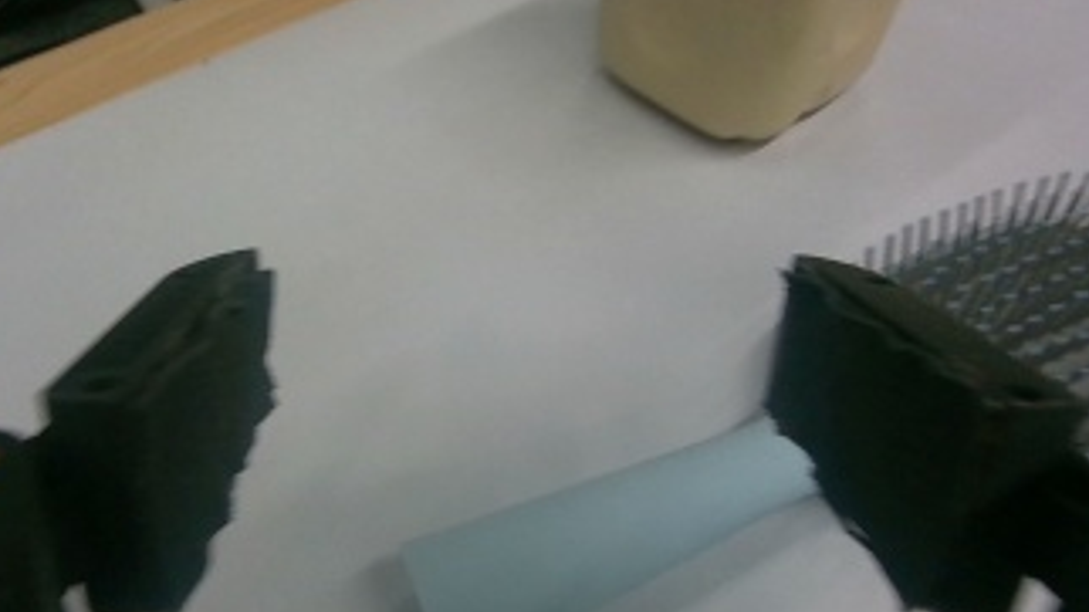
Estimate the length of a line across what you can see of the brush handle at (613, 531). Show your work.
True size ≈ 2.4 cm
Opposite edges: (595, 482), (634, 586)
Size in pixels = √((634 − 595)² + (586 − 482)²) = 111 px
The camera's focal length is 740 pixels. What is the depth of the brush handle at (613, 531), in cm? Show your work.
Depth = focal length × true size / size in pixels = 740 × 2.4 / 111 = 16.0 cm
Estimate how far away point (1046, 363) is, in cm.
16.3
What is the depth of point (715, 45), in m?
0.232
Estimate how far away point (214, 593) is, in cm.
17.9
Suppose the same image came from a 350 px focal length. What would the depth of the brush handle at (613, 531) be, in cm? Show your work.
Depth = focal length × true size / size in pixels = 350 × 2.4 / 111 = 7.6 cm
